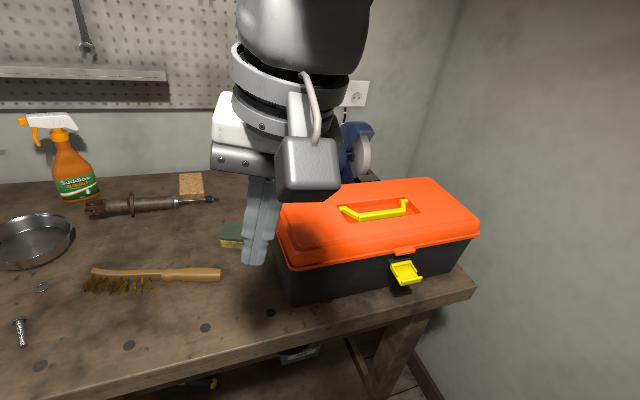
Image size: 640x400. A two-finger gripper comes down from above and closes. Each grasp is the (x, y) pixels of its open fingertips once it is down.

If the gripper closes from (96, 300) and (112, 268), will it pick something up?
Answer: No

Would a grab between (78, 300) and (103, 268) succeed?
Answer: No

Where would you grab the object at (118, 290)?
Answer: [[151, 299], [163, 267]]

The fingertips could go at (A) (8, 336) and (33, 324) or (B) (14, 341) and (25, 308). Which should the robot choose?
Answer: A

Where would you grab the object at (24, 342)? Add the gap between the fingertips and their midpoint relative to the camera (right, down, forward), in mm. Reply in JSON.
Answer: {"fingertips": [[7, 339], [35, 326]], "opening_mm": 35, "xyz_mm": [-490, 218, 519]}

